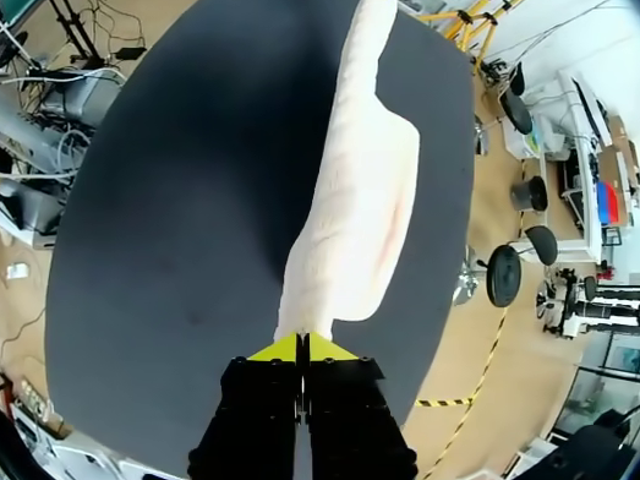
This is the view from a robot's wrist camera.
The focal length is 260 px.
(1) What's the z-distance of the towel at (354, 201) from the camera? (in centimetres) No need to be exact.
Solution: 14 cm
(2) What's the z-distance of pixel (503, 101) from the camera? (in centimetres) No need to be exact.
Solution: 104 cm
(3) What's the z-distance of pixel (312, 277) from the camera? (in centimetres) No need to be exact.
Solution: 12 cm
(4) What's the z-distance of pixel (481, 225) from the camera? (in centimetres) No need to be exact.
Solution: 145 cm
